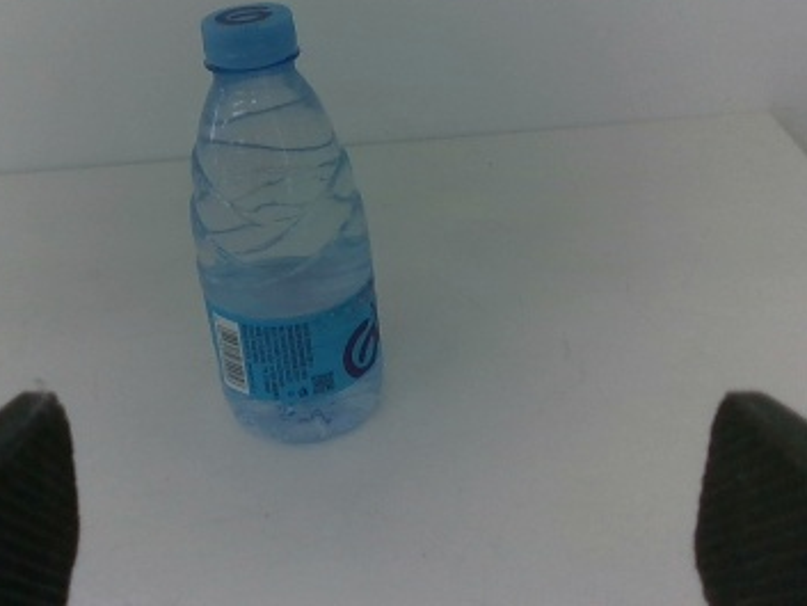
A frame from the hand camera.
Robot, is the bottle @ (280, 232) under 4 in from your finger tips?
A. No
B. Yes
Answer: A. No
